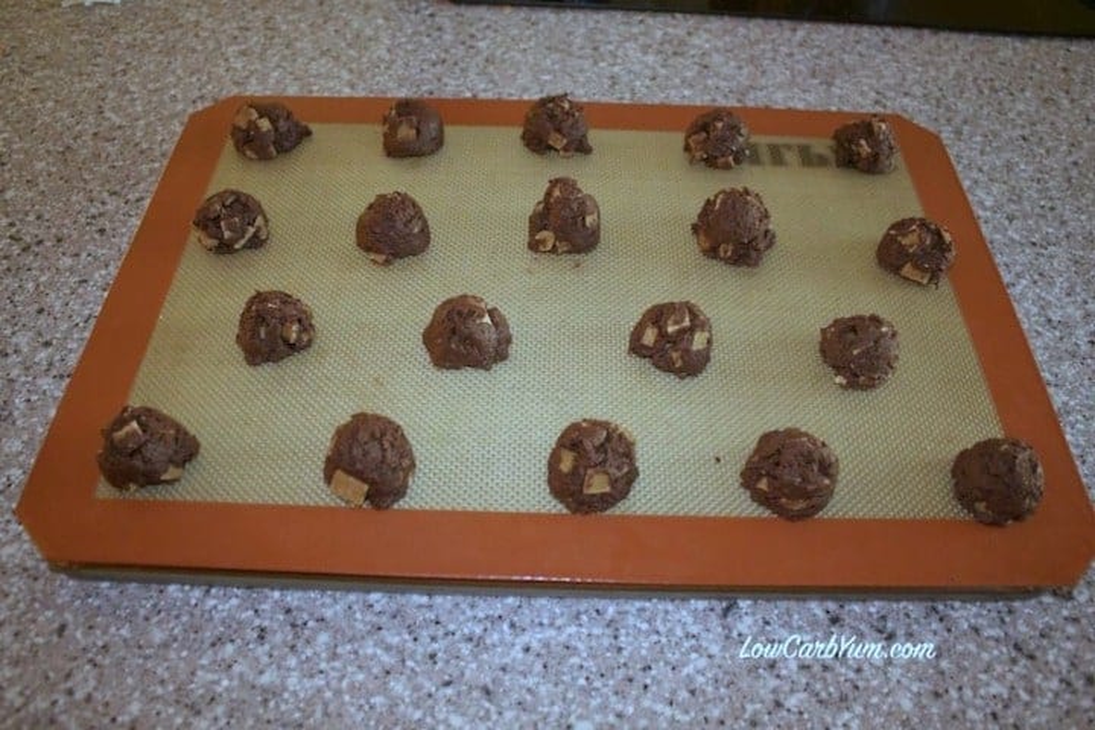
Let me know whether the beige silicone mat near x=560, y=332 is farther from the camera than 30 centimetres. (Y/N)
Y
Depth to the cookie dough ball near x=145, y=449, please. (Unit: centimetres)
Roughly 51.9 centimetres from the viewpoint.
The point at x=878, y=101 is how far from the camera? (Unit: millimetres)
The depth is 749 millimetres.
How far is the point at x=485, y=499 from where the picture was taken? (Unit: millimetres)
Estimated at 531 millimetres.
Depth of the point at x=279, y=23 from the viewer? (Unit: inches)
About 31.1 inches.
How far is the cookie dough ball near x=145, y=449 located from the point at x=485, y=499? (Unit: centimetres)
Roughly 14.0 centimetres.
